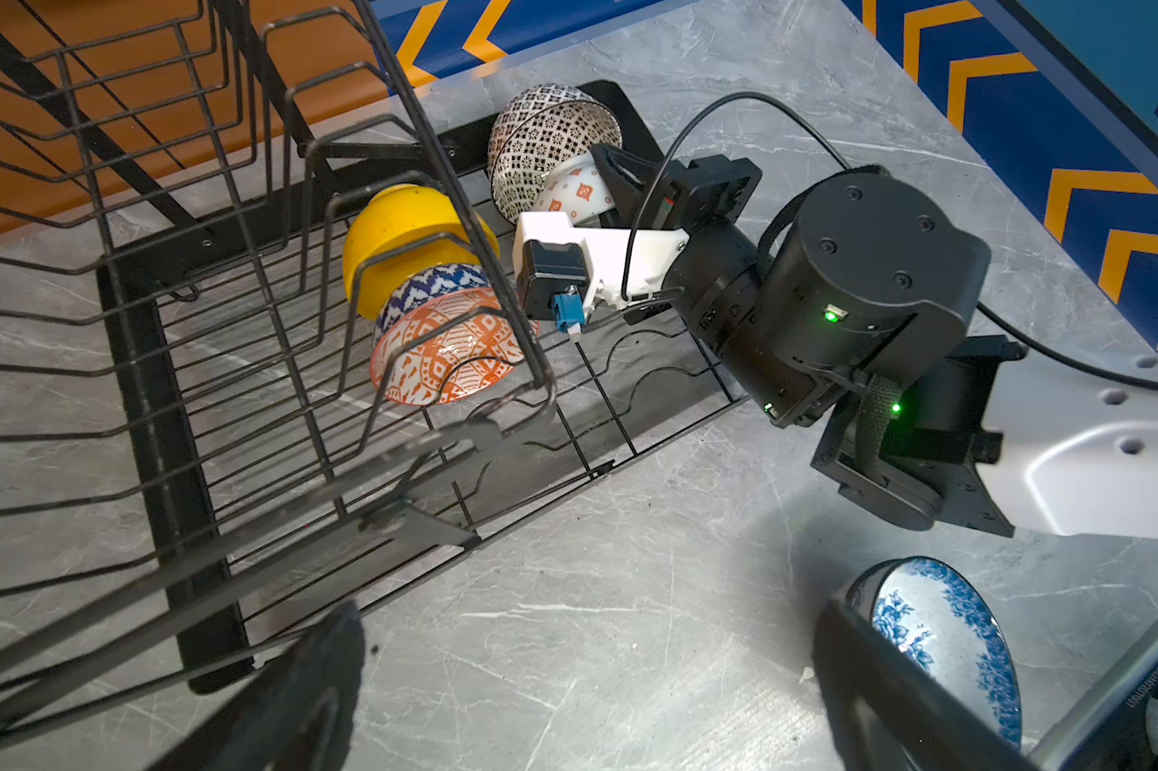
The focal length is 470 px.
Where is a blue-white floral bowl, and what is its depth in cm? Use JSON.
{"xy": [916, 600], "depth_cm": 32.4}
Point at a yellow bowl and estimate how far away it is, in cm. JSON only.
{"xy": [408, 210], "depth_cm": 29.8}
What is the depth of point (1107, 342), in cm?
45.3
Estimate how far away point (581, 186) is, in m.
0.307
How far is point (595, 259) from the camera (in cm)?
24.4
